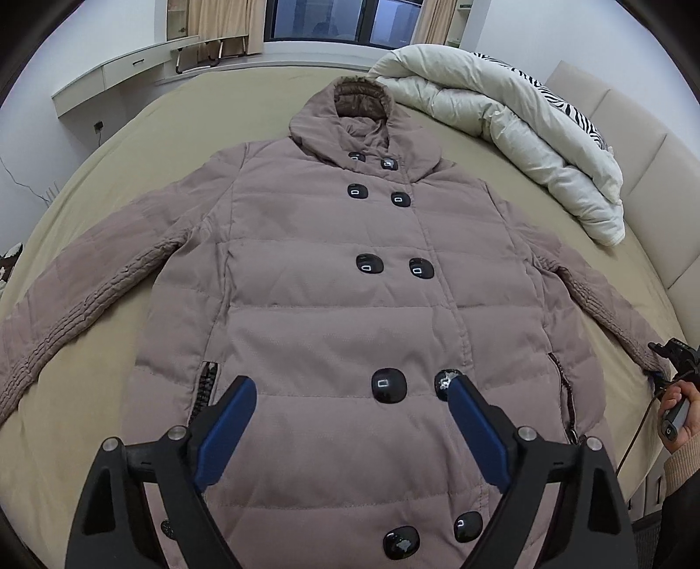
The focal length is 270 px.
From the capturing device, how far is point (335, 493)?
131 mm

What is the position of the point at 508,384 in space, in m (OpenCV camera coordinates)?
(0.130, 0.067, 0.186)

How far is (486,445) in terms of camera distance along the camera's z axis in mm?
73

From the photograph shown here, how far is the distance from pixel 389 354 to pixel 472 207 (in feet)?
0.850

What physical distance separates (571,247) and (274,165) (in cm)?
50.0

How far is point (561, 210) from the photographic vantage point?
47.3 centimetres

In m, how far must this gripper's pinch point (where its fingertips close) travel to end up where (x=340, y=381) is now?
0.046

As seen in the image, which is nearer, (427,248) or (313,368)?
(313,368)

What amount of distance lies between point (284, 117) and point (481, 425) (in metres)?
0.637

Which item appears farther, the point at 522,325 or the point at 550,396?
the point at 522,325

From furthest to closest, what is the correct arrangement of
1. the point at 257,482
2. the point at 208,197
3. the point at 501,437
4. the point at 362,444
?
the point at 208,197 > the point at 362,444 > the point at 257,482 > the point at 501,437

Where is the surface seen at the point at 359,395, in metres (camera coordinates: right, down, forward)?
(0.007, 0.061, 0.169)

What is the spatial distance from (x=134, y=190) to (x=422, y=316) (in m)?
0.443

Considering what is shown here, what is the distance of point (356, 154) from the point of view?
0.342 meters

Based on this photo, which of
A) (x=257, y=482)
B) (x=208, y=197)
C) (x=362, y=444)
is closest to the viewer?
(x=257, y=482)

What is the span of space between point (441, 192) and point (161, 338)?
14.35 inches

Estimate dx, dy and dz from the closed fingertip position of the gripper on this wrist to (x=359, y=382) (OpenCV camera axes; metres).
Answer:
(0.007, 0.018, 0.044)

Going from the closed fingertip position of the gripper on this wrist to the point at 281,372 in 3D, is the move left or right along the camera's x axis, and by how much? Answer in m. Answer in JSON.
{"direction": "left", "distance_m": 0.045}

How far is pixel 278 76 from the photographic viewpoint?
0.763m

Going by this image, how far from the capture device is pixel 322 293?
21.2 centimetres

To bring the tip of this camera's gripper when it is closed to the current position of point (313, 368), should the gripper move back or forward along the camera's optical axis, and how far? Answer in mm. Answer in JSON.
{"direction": "forward", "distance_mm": 45}

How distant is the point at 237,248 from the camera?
8.85 inches

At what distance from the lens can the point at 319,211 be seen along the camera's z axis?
0.270m

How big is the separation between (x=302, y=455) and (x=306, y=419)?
0.91 inches

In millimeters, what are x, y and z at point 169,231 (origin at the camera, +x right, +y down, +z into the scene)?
(-183, -72, 221)

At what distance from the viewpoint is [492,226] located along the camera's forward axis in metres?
0.311

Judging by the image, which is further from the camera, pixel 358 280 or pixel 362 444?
pixel 358 280
